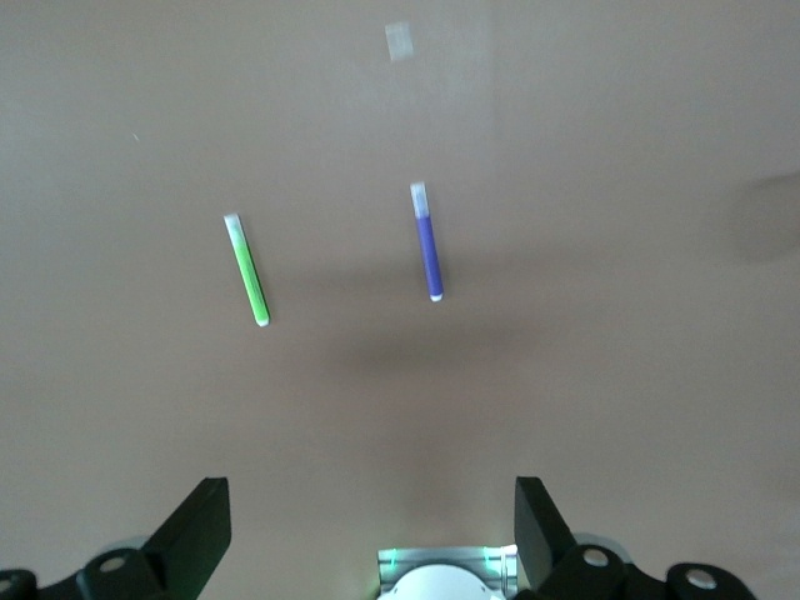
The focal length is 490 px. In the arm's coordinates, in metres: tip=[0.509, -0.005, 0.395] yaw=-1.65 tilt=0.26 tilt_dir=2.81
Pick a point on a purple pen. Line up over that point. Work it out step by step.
Purple pen: pixel (429, 243)
Going straight down, the gripper lands at: (417, 240)
Offset right in the image ≈ 0.013 m
Offset up in the image ≈ -0.002 m
Image right, in the arm's axes = (cos(yaw), sin(yaw)) = (cos(-1.65), sin(-1.65)) = (-0.079, -0.997)
Image up, in the arm's axes = (-sin(yaw), cos(yaw)) = (0.997, -0.079)
Move = offset right × image right + offset up × image up = 0.013 × (-0.079, -0.997) + (-0.002) × (0.997, -0.079) = (-0.003, -0.013) m
Goal = tip + move = (0.509, -0.005) + (-0.003, -0.013) = (0.506, -0.018) m
Length of the move = √((-0.003)² + (-0.013)²) = 0.013 m
Lined up already (within 0.02 m)? 0.013 < 0.02, so yes
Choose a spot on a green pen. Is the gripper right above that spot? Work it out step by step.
Green pen: pixel (246, 269)
Going straight down, the gripper lands at: (417, 240)
Offset right in the image ≈ -0.196 m
Offset up in the image ≈ -0.030 m
Image right, in the arm's axes = (cos(yaw), sin(yaw)) = (cos(-1.65), sin(-1.65)) = (-0.079, -0.997)
Image up, in the arm's axes = (-sin(yaw), cos(yaw)) = (0.997, -0.079)
Move = offset right × image right + offset up × image up = -0.196 × (-0.079, -0.997) + (-0.030) × (0.997, -0.079) = (-0.014, 0.198) m
Goal = tip + move = (0.509, -0.005) + (-0.014, 0.198) = (0.495, 0.193) m
Length of the move = √((-0.014)² + 0.198²) = 0.198 m
Lined up (within 0.02 m)? 0.198 ≥ 0.02, so no
